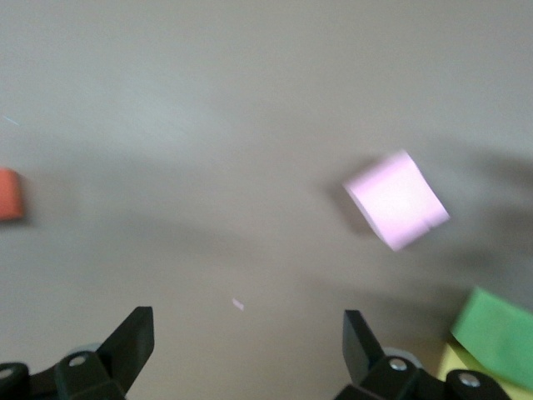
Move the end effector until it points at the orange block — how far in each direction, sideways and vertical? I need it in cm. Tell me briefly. I'd say 31.3 centimeters left and 3.3 centimeters up.
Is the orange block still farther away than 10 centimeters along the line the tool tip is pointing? yes
